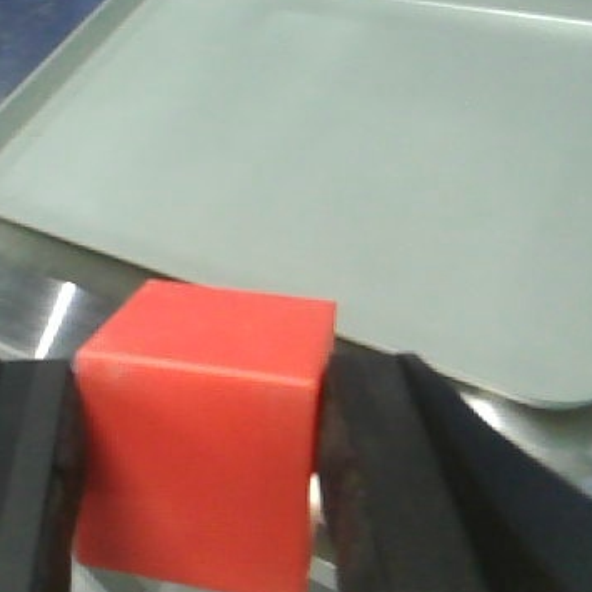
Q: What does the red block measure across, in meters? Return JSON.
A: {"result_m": 0.030}
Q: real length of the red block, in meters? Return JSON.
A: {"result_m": 0.045}
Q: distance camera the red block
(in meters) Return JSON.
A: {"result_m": 0.107}
